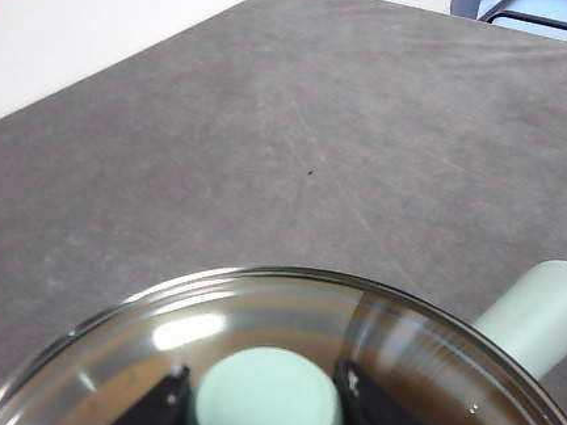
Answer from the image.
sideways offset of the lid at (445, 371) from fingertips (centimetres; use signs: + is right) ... 5
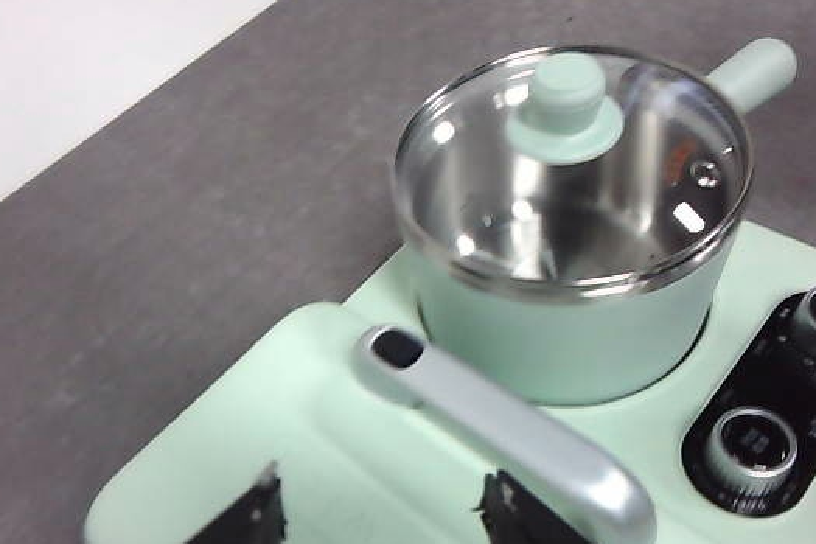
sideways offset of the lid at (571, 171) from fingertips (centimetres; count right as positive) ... 8
